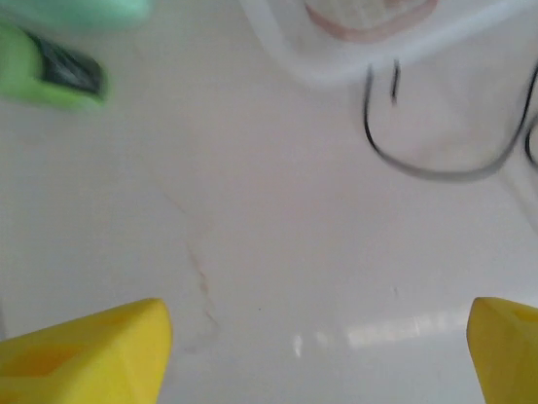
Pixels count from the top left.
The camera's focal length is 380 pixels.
1. In the robot's wrist image, does the tool tip move up or down to aim at the white basket located at x=334, y=10?
A: down B: up
B
2. Determine the axial distance between the fingertips and the white basket located at x=334, y=10.
A: 26.7 centimeters B: 10.3 centimeters C: 43.0 centimeters D: 16.6 centimeters
A
3. Based on the wrist camera, what up or down move of the end effector aligns it with the small green bottle located at x=42, y=73?
A: 2.3 centimeters down B: 2.3 centimeters up
B
